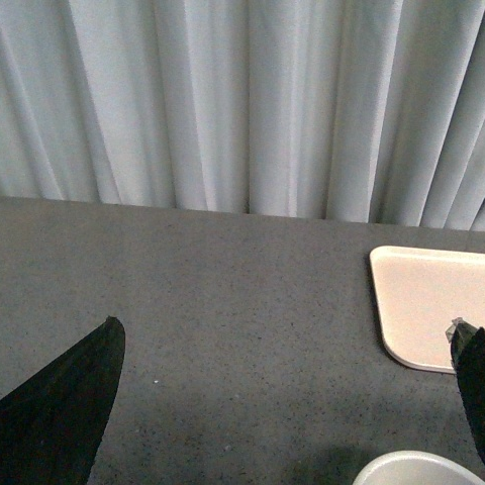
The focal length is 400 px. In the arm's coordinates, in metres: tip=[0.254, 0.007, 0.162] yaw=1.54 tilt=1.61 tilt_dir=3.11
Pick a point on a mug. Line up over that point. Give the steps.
Mug: at (414, 467)
Where the gripper would land: below the picture
Offset right in the picture ~ 0.100 m
Offset up in the picture ~ 0.077 m
Picture right, in the arm's axes = (cos(yaw), sin(yaw)) = (cos(1.54), sin(1.54)) = (0.031, 1.000)
Picture up, in the arm's axes = (-sin(yaw), cos(yaw)) = (-1.000, 0.031)
Move = offset right * picture right + offset up * picture up = 0.100 * (0.031, 1.000) + 0.077 * (-1.000, 0.031) = (-0.074, 0.102) m
Target = tip + move = (0.254, 0.007) + (-0.074, 0.102) = (0.180, 0.109) m
Length of the move = sqrt((-0.074)**2 + 0.102**2) = 0.126 m
Lined up already (within 0.02 m)? 0.126 >= 0.02, so no
